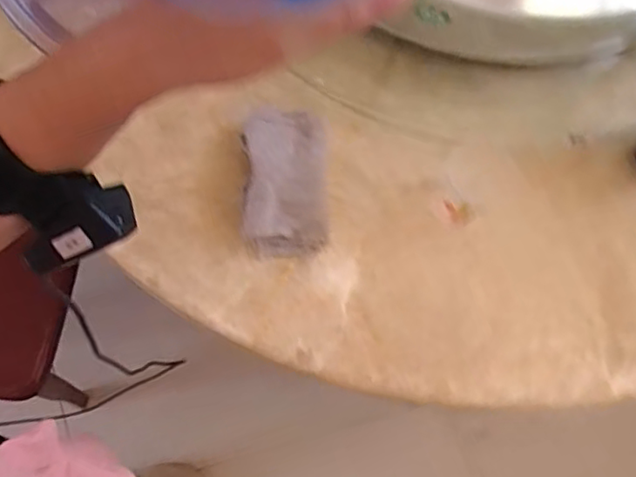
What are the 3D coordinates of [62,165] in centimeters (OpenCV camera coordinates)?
(-13.4, -3.8, 32.9)

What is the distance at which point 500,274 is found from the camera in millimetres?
734

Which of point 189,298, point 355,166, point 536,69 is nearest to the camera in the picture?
point 189,298

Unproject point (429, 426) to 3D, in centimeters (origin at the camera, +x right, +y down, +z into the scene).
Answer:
(23.3, 40.7, 142.5)

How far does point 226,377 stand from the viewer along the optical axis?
129.4 centimetres

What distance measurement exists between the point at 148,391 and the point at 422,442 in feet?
2.00

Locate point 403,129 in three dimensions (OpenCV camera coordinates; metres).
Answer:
(0.090, -0.119, 0.770)

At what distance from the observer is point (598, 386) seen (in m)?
0.71

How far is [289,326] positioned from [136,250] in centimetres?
18.4

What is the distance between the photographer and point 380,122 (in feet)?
2.52

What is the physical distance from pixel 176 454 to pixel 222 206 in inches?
31.22

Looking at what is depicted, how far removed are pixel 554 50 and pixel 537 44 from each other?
0.079 feet

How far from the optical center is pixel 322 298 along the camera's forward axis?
2.307ft

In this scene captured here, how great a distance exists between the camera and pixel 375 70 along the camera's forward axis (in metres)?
0.78

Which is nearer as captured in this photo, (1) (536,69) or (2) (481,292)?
(2) (481,292)

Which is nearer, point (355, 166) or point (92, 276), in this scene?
point (355, 166)

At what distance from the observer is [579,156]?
0.79 metres

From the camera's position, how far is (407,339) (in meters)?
0.70

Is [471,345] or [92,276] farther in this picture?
[92,276]

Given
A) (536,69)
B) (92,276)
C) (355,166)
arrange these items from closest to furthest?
(355,166)
(536,69)
(92,276)

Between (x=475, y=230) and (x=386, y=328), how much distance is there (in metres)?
0.14

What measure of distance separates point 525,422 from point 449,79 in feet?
2.99

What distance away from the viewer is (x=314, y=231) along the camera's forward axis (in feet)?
2.29
